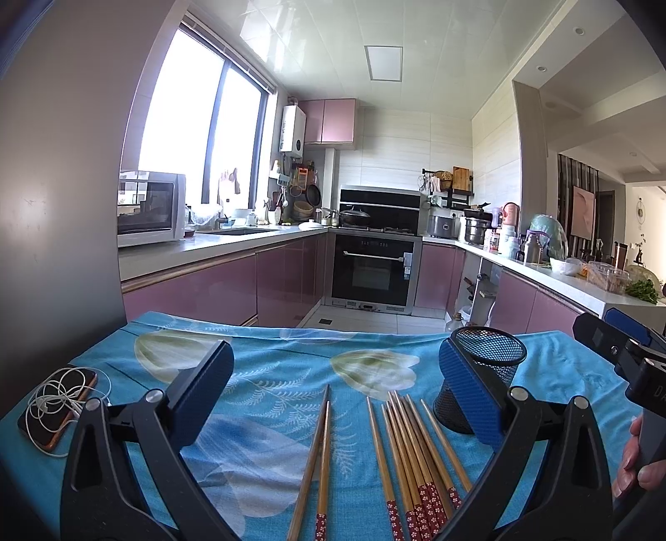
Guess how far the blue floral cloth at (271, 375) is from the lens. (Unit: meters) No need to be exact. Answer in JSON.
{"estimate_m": 0.30}

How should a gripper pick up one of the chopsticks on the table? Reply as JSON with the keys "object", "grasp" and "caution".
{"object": "chopstick", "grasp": "close the jaws across its thin width, near the middle", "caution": "avoid catching or pushing the neighbouring chopsticks"}

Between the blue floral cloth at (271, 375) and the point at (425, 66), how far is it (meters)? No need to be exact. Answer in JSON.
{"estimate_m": 2.37}

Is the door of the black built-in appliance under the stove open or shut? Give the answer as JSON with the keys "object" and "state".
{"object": "door of the black built-in appliance under the stove", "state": "shut"}

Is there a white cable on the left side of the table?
Yes, a tangled one.

